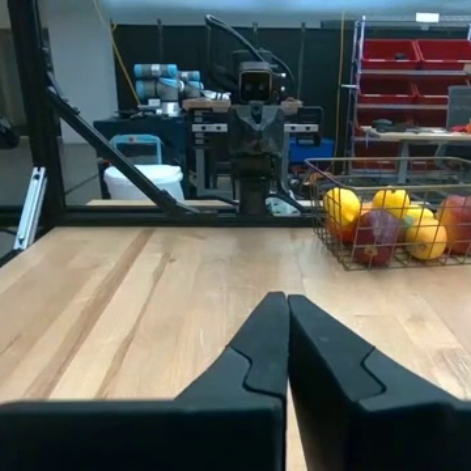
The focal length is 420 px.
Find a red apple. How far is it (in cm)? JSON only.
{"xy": [463, 209], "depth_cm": 61.6}
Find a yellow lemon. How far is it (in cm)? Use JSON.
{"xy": [391, 200], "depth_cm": 62.8}
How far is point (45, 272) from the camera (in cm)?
57.6
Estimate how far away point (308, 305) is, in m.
0.10
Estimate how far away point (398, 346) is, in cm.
41.7
